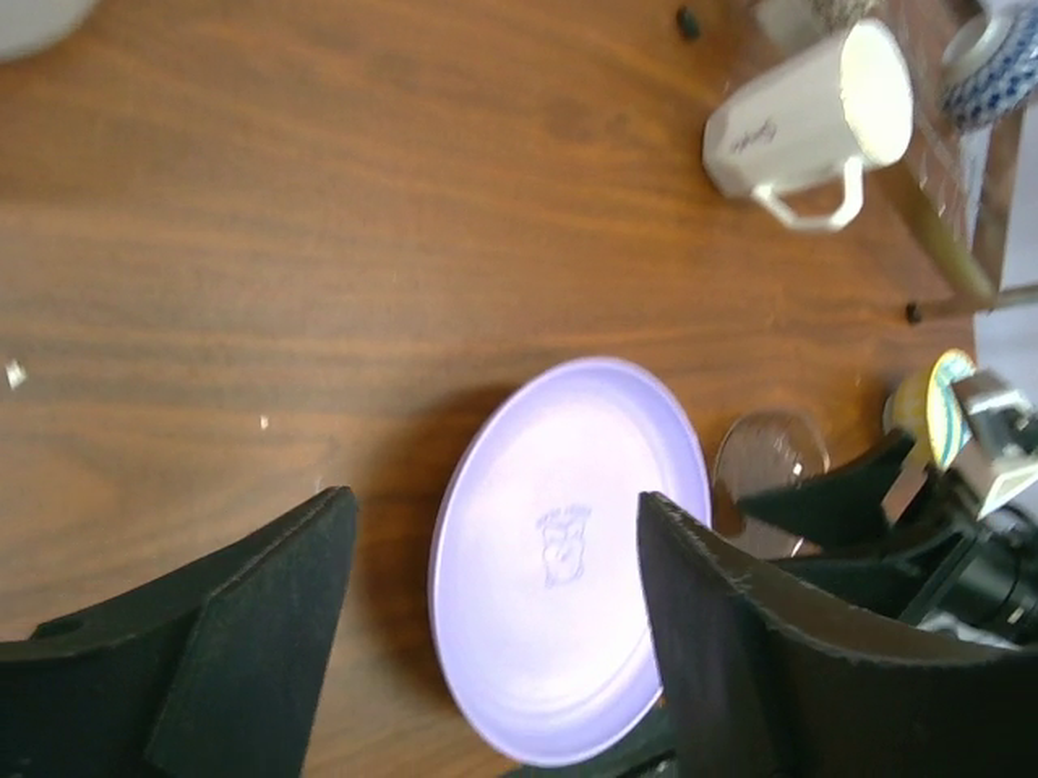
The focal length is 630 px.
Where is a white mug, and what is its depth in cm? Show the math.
Position in the image: (827, 114)
Endpoints: (779, 66), (859, 209)
Size in pixels = √((859 − 779)² + (209 − 66)²) = 164 px
Real size ≈ 10.5 cm
Distance = focal length × real size / size in pixels = 630 × 10.5 / 164 = 40.3 cm
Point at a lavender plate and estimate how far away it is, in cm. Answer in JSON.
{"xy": [539, 615], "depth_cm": 31.9}
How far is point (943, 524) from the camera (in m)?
0.313
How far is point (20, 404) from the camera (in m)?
0.226
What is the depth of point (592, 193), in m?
0.394
